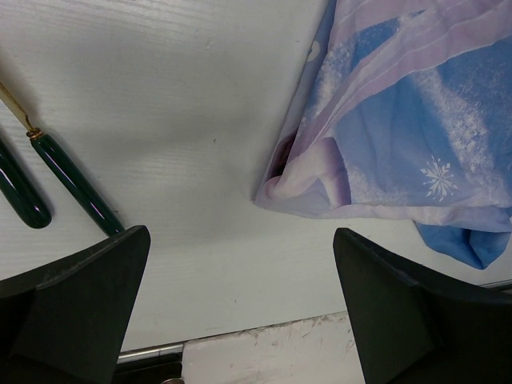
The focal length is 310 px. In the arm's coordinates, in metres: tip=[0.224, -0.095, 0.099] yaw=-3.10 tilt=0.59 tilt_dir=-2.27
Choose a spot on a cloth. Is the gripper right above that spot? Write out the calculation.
Cloth: at (433, 162)
Where the gripper would land: (196, 172)
Offset right in the picture ≈ 0.189 m
Offset up in the picture ≈ -0.005 m, ignoring height (the point only appears above the landing spot because of the viewpoint)
Picture right, in the arm's axes = (cos(yaw), sin(yaw)) = (cos(-3.10), sin(-3.10)) = (-0.999, -0.042)
Picture up, in the arm's axes = (-sin(yaw), cos(yaw)) = (0.042, -0.999)
Move = offset right · picture right + offset up · picture up = 0.189 · (-0.999, -0.042) + (-0.005) · (0.042, -0.999) = (-0.189, -0.003) m
New position = tip + move = (0.224, -0.095) + (-0.189, -0.003) = (0.035, -0.098) m
Distance to move = √((-0.189)² + (-0.003)²) = 0.189 m
Lined up (within 0.02 m)? 0.189 ≥ 0.02, so no
